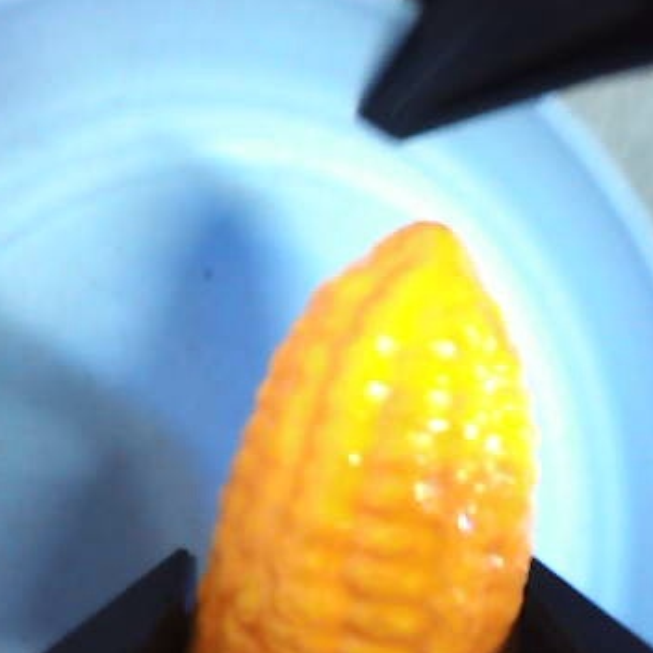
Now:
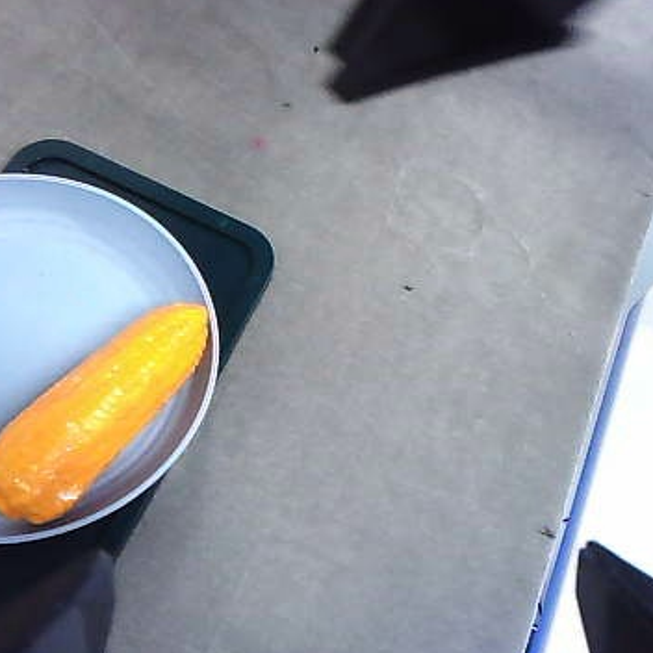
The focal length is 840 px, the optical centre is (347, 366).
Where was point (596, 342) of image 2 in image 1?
out of view
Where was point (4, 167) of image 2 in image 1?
out of view
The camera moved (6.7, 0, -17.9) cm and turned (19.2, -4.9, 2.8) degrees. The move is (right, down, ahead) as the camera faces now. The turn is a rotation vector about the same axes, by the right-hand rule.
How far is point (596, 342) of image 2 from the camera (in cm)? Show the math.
In image 1: out of view, so can't triangulate
Estimated depth ≈ 51.9 cm
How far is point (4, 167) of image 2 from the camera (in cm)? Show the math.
In image 1: out of view, so can't triangulate
Estimated depth ≈ 50.0 cm
